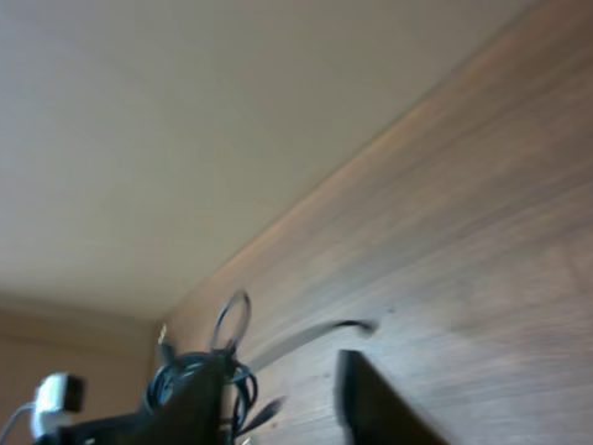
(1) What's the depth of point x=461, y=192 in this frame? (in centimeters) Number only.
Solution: 48.9
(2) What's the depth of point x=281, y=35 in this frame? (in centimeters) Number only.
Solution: 50.3
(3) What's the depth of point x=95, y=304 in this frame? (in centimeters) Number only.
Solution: 110.2
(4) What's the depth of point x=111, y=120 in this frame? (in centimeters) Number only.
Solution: 59.6
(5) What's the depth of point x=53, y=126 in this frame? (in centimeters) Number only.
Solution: 59.7
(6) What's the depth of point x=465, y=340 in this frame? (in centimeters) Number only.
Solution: 42.7
